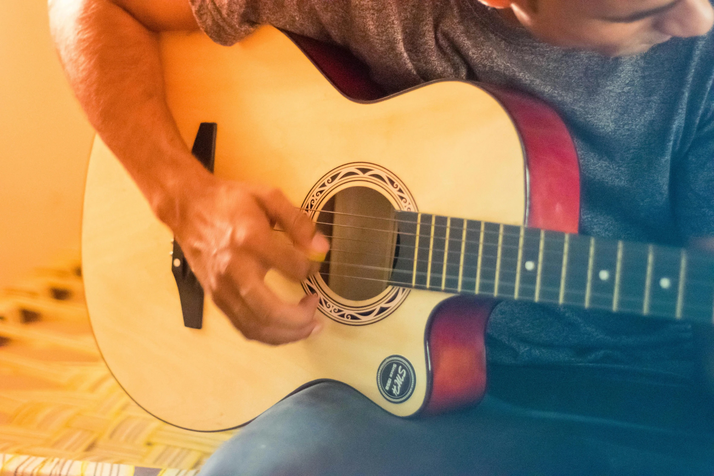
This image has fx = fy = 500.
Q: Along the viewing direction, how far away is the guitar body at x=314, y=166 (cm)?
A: 42.5
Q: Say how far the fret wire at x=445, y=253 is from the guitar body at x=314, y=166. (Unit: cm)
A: 13.6
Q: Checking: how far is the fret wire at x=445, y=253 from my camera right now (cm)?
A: 37.6
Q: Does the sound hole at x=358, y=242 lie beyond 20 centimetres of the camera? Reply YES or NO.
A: YES
